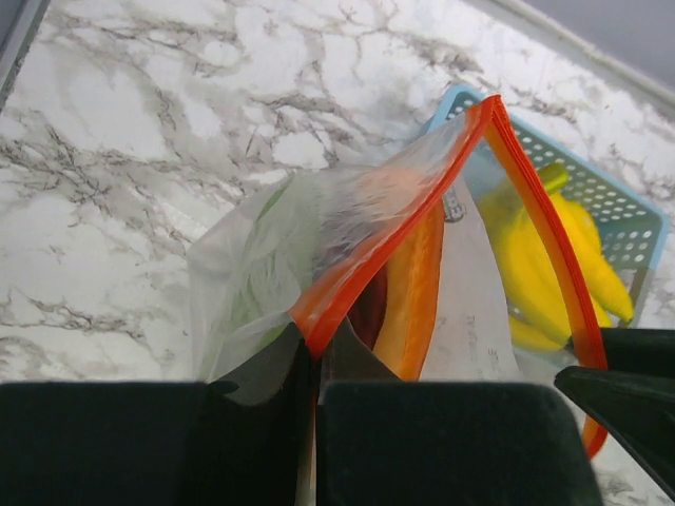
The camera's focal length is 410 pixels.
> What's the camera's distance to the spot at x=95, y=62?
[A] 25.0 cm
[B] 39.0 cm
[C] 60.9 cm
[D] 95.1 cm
B
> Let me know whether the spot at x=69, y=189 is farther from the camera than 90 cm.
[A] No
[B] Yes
A
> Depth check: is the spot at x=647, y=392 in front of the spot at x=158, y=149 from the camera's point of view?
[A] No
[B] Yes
B
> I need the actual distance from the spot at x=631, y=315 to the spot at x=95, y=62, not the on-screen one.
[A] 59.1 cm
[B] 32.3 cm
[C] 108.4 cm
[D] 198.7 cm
A
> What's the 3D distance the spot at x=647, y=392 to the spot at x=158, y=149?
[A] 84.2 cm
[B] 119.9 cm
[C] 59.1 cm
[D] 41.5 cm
D
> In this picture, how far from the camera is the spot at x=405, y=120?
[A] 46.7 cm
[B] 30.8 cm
A
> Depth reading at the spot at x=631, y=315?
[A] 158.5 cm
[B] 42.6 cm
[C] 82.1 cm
B
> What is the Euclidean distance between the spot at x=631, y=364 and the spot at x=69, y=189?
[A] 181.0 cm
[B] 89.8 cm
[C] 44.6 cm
C
